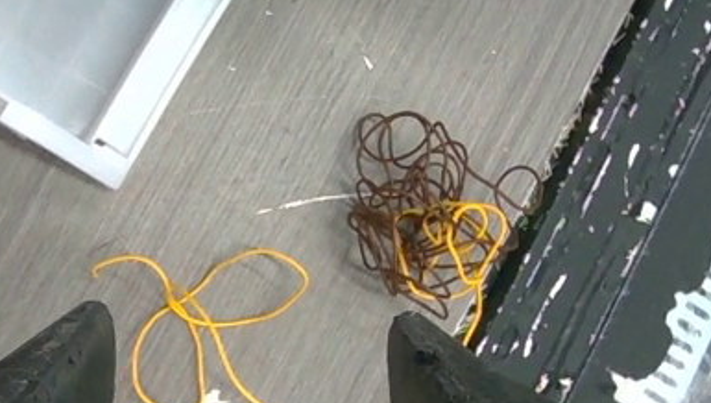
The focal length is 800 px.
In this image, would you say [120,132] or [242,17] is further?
[242,17]

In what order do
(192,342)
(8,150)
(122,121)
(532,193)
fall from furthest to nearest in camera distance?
(532,193) → (192,342) → (8,150) → (122,121)

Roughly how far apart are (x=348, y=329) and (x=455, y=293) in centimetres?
6.2

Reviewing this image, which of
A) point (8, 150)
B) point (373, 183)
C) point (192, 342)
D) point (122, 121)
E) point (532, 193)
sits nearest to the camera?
point (122, 121)

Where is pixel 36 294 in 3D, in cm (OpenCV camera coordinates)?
(-15.5, 4.5, 37.0)

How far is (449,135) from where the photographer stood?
437 mm

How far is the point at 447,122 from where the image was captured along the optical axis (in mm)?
437

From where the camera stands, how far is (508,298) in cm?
44.7

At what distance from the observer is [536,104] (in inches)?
17.85

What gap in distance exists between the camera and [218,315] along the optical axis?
398 millimetres

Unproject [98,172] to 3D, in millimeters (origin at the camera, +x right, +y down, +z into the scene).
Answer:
(-113, -13, 341)

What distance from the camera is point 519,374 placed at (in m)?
0.45

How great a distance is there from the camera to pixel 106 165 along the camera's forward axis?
1.122 ft

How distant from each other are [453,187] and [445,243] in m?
0.03

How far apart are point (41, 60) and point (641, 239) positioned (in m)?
0.34

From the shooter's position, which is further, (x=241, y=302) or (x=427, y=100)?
(x=427, y=100)

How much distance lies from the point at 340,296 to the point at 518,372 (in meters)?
0.11

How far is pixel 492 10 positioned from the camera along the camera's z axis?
1.462ft

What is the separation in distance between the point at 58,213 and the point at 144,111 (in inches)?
2.79

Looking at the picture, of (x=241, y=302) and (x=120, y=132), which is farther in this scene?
(x=241, y=302)

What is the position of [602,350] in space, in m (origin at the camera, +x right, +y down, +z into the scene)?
(0.136, 0.083, 0.461)

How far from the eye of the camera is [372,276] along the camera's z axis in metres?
0.42

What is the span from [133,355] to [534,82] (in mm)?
259
